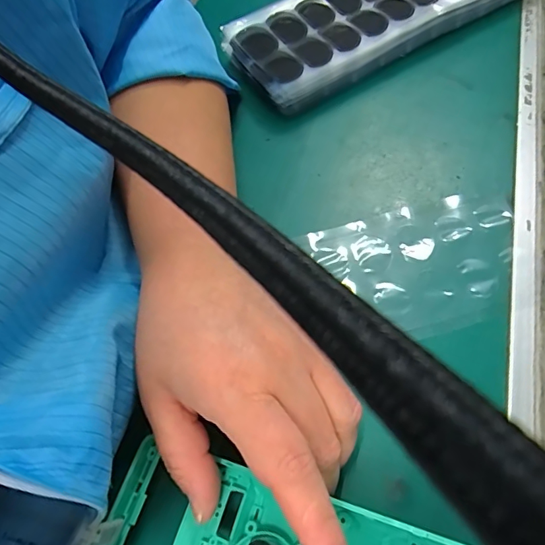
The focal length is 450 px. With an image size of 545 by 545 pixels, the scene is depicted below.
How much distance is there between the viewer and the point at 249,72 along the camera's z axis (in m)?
0.344

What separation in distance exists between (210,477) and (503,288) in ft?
0.636

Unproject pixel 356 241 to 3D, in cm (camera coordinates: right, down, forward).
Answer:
(5.6, -2.1, 29.1)

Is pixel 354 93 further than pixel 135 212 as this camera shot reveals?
Yes

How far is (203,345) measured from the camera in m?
0.201

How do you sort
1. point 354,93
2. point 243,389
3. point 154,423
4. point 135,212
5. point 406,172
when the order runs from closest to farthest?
point 243,389, point 154,423, point 135,212, point 406,172, point 354,93

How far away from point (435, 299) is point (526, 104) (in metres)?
0.185

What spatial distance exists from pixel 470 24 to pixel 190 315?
34.6 centimetres

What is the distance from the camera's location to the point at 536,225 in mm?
283

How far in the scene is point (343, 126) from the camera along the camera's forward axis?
0.336m

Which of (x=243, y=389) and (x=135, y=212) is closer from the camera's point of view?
(x=243, y=389)

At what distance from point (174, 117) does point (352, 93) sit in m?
0.159

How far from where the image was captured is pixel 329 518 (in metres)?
0.173

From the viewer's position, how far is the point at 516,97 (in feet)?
1.072

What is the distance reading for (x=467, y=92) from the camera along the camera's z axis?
0.336 metres

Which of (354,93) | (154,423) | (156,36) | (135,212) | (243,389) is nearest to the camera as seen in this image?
(243,389)

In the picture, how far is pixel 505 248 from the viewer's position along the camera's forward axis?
0.914 ft

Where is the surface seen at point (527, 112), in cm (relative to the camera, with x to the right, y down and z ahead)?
(19.7, -12.4, 32.4)

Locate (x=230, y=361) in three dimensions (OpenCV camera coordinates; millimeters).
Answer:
(-17, 36, 195)

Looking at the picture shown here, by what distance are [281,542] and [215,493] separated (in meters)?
0.036

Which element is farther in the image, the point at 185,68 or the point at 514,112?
the point at 514,112

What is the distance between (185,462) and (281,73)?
268 mm

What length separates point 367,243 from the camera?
11.43 inches
